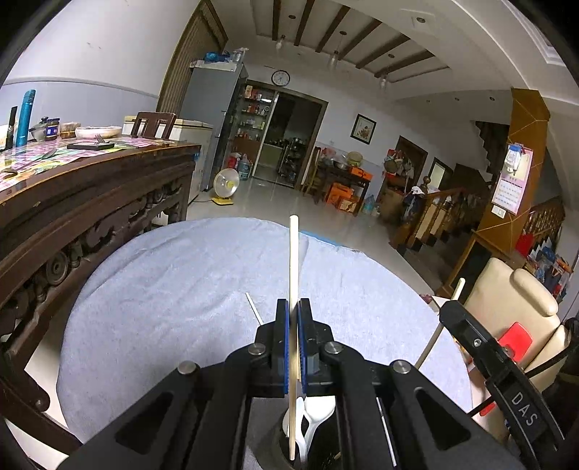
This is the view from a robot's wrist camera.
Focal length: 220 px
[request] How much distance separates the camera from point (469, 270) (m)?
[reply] 1.85 m.
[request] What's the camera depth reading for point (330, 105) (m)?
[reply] 3.91 m.
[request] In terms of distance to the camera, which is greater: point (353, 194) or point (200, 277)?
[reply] Point (353, 194).
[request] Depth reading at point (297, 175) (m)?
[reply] 4.70 m.
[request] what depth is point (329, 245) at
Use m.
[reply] 0.79 m.
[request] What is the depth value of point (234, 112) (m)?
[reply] 2.78 m.
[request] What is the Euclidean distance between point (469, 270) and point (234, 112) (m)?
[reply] 3.72 m.
